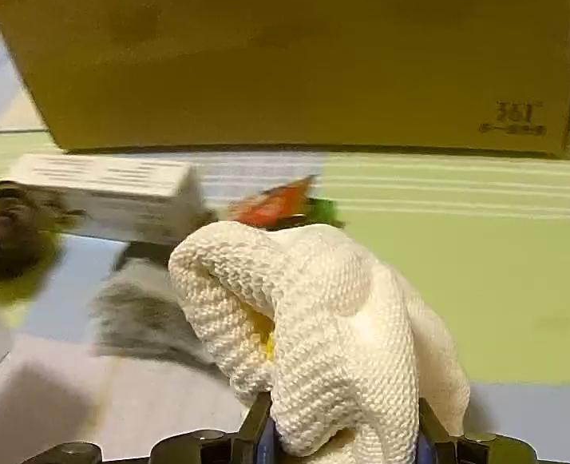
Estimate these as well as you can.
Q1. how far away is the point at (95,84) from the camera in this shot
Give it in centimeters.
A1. 35.0 cm

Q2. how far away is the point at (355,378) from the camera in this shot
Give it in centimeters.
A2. 11.3 cm

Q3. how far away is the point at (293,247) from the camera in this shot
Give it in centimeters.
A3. 13.3 cm

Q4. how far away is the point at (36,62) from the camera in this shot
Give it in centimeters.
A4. 34.6 cm

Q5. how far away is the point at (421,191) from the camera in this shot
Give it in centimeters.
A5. 31.8 cm

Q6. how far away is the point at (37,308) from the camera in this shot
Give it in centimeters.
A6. 31.0 cm

